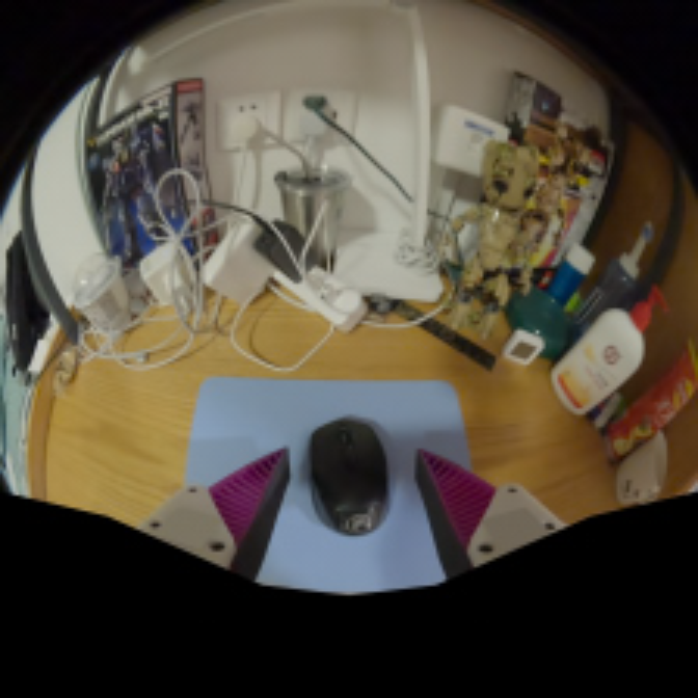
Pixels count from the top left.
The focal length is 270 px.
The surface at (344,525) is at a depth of 19.1 cm.
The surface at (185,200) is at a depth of 32.4 cm.
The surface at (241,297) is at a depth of 36.2 cm.
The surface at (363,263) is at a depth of 42.2 cm.
